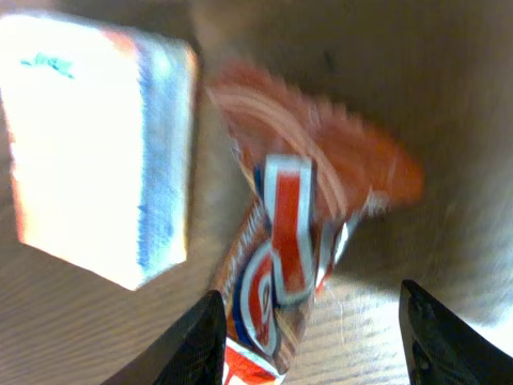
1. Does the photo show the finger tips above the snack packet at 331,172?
no
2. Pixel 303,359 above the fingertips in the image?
no
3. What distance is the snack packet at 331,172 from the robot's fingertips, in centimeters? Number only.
4.2
